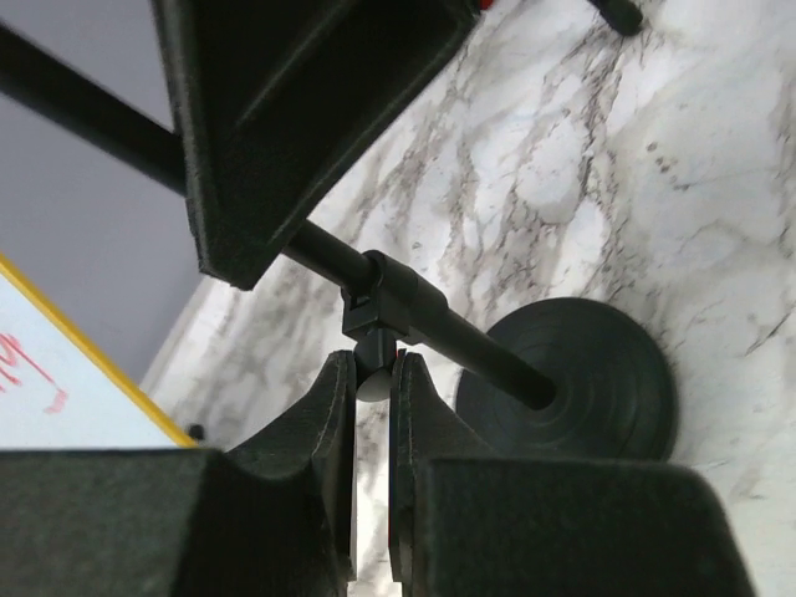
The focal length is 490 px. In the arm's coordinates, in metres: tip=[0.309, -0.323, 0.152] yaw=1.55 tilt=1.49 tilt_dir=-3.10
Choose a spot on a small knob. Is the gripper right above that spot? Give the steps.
Small knob: at (374, 377)
Going straight down, the gripper lands at: (380, 366)
Offset right in the image ≈ 0.006 m
Offset up in the image ≈ -0.009 m
Image right, in the arm's axes = (cos(yaw), sin(yaw)) = (cos(1.55), sin(1.55)) = (0.021, 1.000)
Image up, in the arm's axes = (-sin(yaw), cos(yaw)) = (-1.000, 0.021)
Move = offset right · image right + offset up · image up = 0.006 · (0.021, 1.000) + (-0.009) · (-1.000, 0.021) = (0.009, 0.006) m
New position = tip + move = (0.309, -0.323) + (0.009, 0.006) = (0.318, -0.317) m
Length of the move = √(0.009² + 0.006²) = 0.011 m
Lined up (within 0.02 m)? 0.011 < 0.02, so yes
